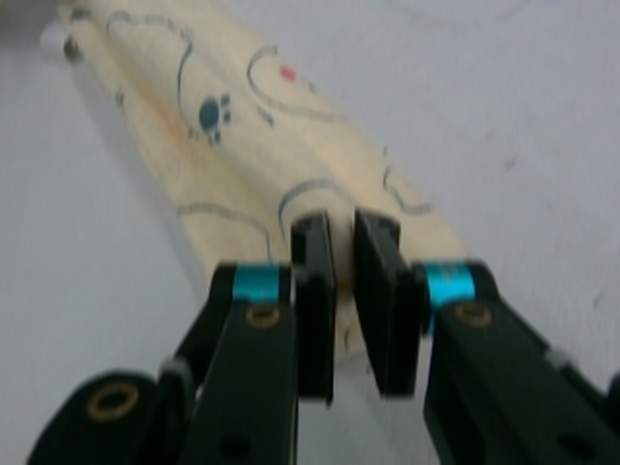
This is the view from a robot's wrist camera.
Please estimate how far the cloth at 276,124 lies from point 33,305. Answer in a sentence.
In the real scene, the cloth at 276,124 and point 33,305 are separated by 5 inches, point to point.
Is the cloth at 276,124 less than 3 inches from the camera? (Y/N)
N.
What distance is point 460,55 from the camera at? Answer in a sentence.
Measured from the camera, point 460,55 is 7 inches away.
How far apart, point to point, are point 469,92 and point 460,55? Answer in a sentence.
A string stretched from point 469,92 to point 460,55 would measure 1 inch.
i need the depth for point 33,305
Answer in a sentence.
Measured from the camera, point 33,305 is 7 inches away.
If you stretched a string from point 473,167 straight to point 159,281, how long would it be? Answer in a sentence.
A string stretched from point 473,167 to point 159,281 would measure 5 inches.
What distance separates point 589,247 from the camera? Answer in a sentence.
The estimated depth of point 589,247 from the camera is 5 inches.
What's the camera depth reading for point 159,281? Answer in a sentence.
Looking through the camera, point 159,281 is about 6 inches away.
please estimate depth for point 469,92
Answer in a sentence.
The distance between the lens and point 469,92 is 7 inches.
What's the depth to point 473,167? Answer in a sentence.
Looking through the camera, point 473,167 is about 6 inches away.
